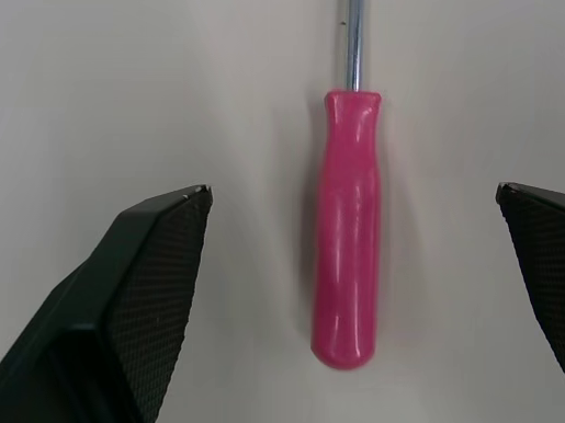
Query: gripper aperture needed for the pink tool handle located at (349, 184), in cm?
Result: 2.0 centimeters
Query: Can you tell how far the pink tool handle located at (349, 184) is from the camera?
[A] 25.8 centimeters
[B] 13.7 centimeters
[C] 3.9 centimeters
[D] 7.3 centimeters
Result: B
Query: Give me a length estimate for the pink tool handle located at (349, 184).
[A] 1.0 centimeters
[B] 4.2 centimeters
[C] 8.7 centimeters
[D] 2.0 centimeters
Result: C
